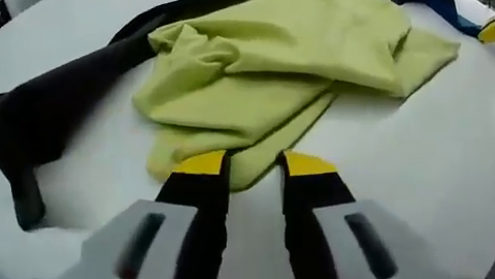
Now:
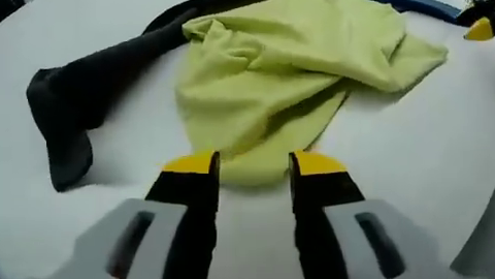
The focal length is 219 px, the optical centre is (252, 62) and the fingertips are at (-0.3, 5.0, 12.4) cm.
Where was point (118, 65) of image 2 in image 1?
[75, 83]
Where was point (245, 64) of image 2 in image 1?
[220, 70]
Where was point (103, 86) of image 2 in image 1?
[60, 109]
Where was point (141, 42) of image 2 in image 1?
[104, 55]
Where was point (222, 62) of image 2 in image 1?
[192, 70]
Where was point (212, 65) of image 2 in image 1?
[182, 74]
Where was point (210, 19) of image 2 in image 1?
[182, 24]
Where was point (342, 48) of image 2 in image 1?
[335, 47]
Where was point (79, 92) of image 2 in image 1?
[32, 118]
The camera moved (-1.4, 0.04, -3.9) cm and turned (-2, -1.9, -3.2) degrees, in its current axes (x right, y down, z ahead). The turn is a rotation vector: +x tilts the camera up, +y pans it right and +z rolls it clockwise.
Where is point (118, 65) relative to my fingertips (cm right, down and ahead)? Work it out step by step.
Match in image 1: (75, 83)
Lens distortion: too large to triangulate
Estimated depth ≈ 18.5 cm
Right of the camera ≈ -13.1 cm
Down from the camera ≈ 0.3 cm
From the fingertips = (right, down, depth) − fingertips = (-13.1, 0.3, 18.5) − (-0.3, 5.0, 12.4) = (-12.8, -4.7, 6.1) cm
Between the fingers? no
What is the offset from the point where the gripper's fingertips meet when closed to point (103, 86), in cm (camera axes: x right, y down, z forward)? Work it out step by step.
Match in image 1: (60, 109)
Lens distortion: too large to triangulate
Estimated depth ≈ 17.1 cm
Right of the camera ≈ -14.0 cm
Down from the camera ≈ 2.2 cm
From the fingertips = (right, down, depth) − fingertips = (-14.0, 2.2, 17.1) − (-0.3, 5.0, 12.4) = (-13.7, -2.8, 4.7) cm
Between the fingers? no
